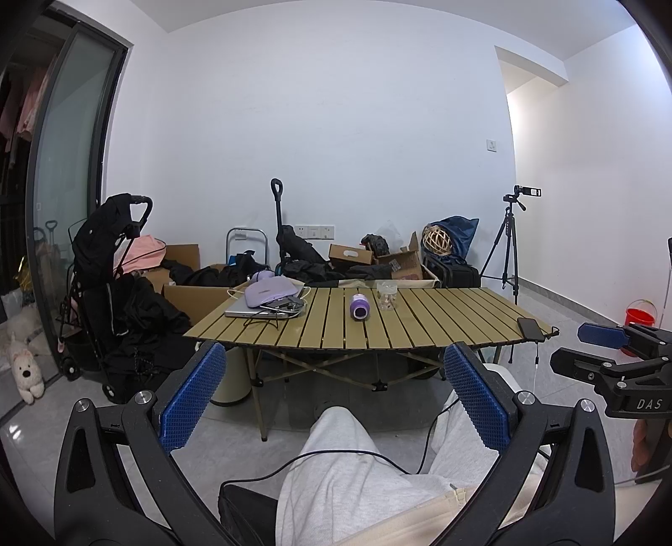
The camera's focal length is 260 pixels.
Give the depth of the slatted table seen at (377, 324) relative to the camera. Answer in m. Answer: 0.766 metres
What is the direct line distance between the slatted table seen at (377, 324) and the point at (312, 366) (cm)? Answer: 23.5 centimetres
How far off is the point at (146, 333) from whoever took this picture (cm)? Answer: 85.3 centimetres
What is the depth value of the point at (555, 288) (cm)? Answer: 202.3 centimetres
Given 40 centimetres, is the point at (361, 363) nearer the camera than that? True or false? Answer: false
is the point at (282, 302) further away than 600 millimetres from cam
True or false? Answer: true
